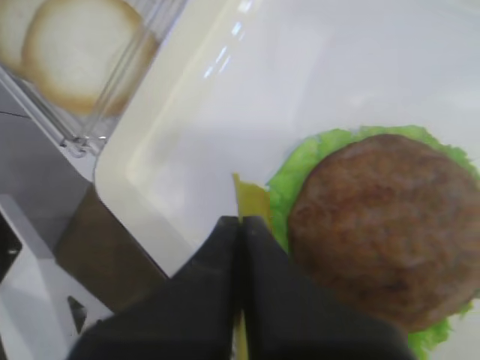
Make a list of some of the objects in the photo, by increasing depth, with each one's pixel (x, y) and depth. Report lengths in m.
1. brown burger patty: [390, 224], 0.166 m
2. green lettuce leaf: [285, 186], 0.207 m
3. white tray: [235, 85], 0.257 m
4. clear plastic container: [81, 135], 0.271 m

